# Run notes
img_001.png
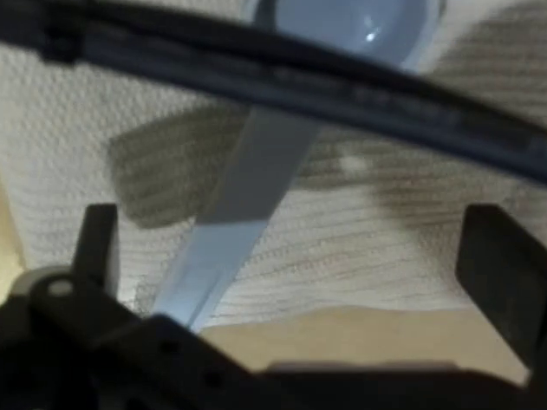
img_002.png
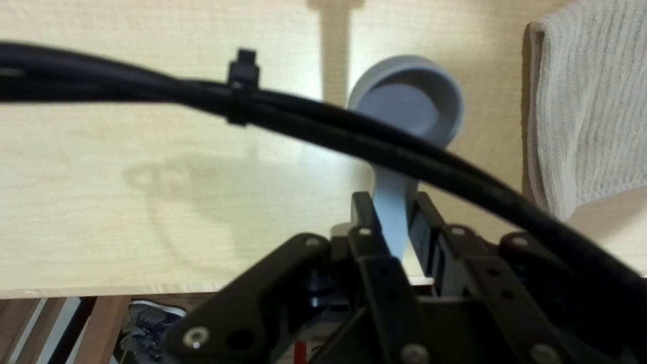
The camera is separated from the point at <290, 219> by 344 mm.
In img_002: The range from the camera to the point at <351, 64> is 259 mm.
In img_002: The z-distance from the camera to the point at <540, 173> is 310 mm.
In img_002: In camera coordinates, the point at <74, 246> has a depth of 349 mm.
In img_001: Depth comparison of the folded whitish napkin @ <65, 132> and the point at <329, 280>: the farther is the point at <329, 280>.
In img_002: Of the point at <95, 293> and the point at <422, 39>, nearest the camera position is the point at <422, 39>.
